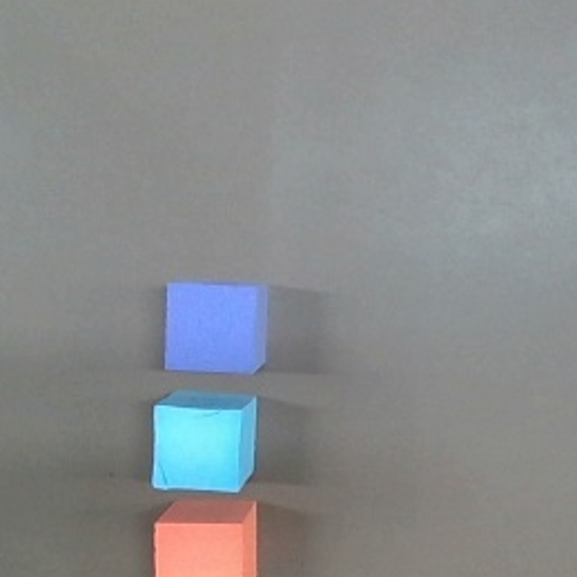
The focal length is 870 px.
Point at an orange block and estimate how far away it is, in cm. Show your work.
Pixel: (206, 538)
Opposite edges: (154, 551), (255, 551)
Apparent size = 255 − 154 = 101 px
True size ≈ 6.9 cm
Depth = focal length × true size ÷ apparent size = 870 × 6.9 ÷ 101 = 59.4 cm
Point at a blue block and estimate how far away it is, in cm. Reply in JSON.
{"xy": [201, 428], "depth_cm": 59.2}
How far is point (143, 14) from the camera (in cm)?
62.0
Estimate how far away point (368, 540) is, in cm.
66.4
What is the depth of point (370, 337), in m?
0.648
